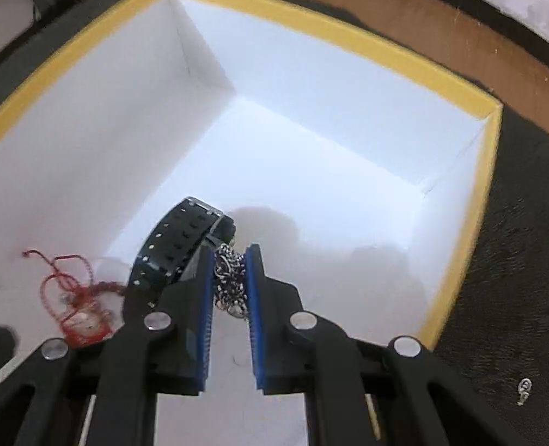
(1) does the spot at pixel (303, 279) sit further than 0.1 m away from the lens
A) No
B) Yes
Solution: B
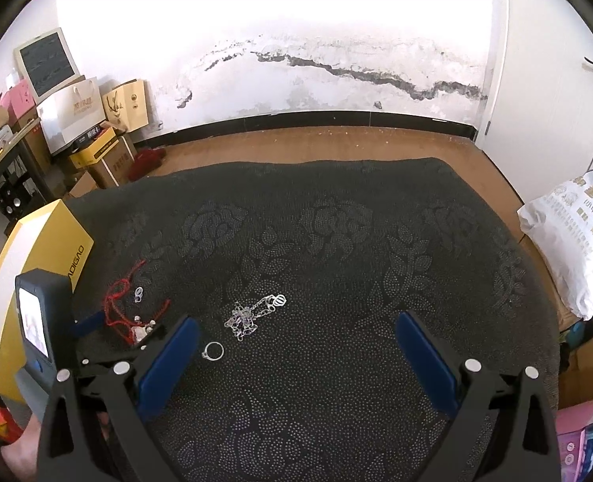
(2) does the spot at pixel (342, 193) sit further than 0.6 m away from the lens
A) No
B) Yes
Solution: A
